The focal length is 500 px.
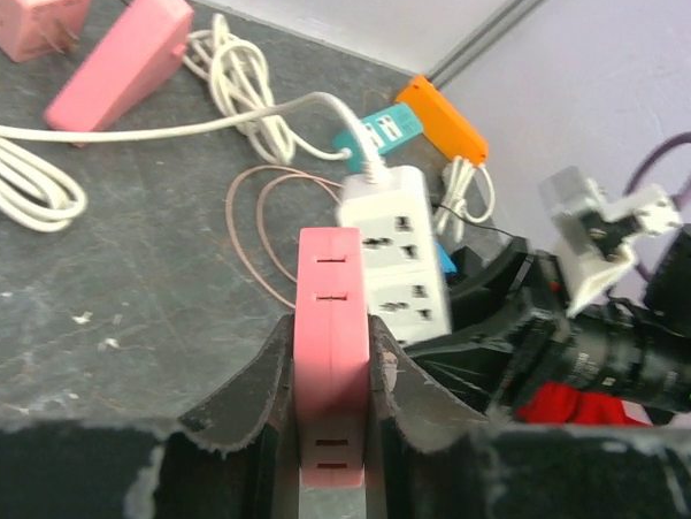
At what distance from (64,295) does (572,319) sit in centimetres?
32.1

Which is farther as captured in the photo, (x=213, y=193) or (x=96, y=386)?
(x=213, y=193)

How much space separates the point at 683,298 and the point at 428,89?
49.3cm

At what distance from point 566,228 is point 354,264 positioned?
190 millimetres

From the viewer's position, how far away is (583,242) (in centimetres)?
27.4

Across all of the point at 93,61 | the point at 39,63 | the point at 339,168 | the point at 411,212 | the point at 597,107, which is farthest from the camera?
the point at 597,107

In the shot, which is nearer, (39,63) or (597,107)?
(39,63)

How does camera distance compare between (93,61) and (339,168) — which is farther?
(339,168)

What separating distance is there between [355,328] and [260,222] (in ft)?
1.182

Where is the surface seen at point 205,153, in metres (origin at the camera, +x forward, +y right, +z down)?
(0.460, -0.130, -0.098)

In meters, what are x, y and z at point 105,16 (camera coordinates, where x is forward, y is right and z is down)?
(0.454, -0.221, -0.223)

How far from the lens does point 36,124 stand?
368 mm

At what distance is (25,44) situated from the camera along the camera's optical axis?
36.8 cm

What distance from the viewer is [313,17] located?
2.169 feet

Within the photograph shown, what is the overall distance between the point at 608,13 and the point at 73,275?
731mm

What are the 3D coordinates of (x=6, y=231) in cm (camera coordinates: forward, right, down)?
(32.4, -22.4, -1.8)

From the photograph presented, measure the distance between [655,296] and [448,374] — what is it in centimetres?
13.7

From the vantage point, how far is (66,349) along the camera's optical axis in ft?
1.039

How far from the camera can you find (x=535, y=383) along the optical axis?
308mm

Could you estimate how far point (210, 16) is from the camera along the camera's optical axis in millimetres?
551

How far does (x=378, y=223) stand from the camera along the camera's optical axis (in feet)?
0.925

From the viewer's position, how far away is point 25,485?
3.1 centimetres

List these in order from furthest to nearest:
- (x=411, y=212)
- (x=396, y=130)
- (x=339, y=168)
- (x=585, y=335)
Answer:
(x=396, y=130) → (x=339, y=168) → (x=585, y=335) → (x=411, y=212)
